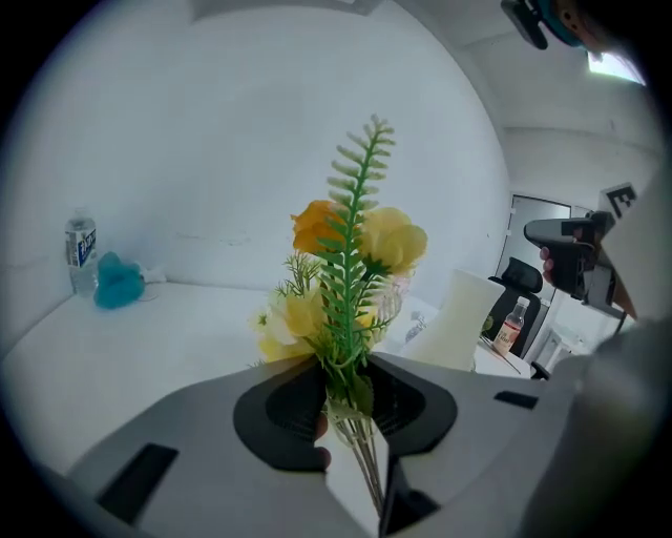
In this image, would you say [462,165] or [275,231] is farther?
[462,165]

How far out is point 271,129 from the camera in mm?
301

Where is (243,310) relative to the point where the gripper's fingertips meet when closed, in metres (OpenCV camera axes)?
(-0.218, 0.032, 0.205)

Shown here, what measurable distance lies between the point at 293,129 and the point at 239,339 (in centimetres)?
49.9

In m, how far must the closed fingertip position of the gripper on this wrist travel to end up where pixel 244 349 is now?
0.208

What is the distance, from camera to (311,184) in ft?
1.307

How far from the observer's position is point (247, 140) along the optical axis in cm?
28.7

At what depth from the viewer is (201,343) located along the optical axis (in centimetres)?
19.3

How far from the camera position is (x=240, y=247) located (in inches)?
14.52

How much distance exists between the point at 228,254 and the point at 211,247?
1.83 inches

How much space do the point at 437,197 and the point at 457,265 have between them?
0.593 meters

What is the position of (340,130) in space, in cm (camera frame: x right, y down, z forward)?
(0.7, -41.4, 37.5)

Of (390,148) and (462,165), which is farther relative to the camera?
(462,165)

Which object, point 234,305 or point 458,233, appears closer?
point 234,305

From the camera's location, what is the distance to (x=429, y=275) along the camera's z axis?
0.828 meters

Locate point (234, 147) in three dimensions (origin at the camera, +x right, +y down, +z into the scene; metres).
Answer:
(-0.247, -0.296, 0.281)

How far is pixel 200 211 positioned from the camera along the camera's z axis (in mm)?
294

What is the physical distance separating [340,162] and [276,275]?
0.381 m

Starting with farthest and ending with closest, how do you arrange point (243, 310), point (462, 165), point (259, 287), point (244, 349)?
point (462, 165)
point (259, 287)
point (243, 310)
point (244, 349)

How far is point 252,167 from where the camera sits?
318mm

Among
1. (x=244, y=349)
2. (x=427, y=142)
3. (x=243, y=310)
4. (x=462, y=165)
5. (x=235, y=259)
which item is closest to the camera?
(x=244, y=349)

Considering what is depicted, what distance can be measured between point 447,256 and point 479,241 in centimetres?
63.8

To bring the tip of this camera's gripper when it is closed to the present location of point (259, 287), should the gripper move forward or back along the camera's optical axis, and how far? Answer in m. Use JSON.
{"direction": "forward", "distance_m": 0.312}

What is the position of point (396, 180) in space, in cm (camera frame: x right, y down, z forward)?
(21.3, -33.8, 51.8)

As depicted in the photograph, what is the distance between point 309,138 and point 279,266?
365 millimetres

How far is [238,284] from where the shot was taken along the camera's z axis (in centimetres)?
39.2

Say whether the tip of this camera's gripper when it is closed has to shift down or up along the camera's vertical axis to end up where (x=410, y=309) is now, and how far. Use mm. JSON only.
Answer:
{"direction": "down", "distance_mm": 94}
